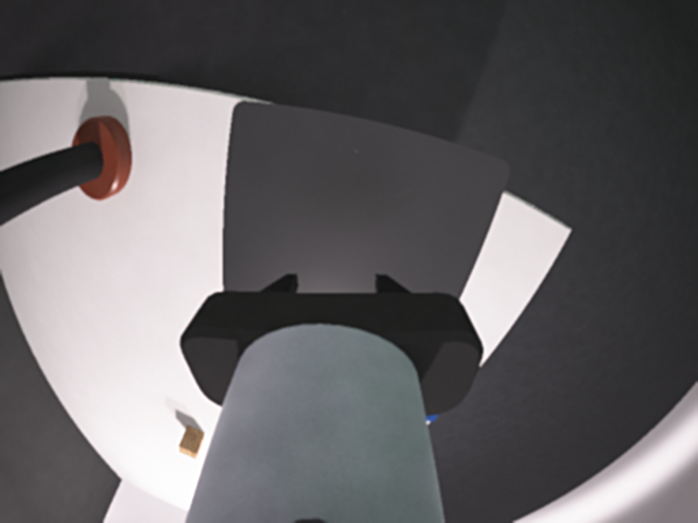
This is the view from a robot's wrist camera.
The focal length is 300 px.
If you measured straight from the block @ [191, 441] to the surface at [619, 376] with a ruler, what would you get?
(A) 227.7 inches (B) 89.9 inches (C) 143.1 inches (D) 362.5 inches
B
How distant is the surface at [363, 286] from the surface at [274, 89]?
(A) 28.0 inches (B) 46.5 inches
A
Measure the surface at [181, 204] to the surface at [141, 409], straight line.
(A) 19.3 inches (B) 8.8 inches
A
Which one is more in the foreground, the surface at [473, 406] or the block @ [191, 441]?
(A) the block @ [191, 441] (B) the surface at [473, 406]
A
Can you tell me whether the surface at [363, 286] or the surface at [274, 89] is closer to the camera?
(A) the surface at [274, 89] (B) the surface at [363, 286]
B
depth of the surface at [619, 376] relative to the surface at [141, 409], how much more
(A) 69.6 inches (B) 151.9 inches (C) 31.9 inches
C
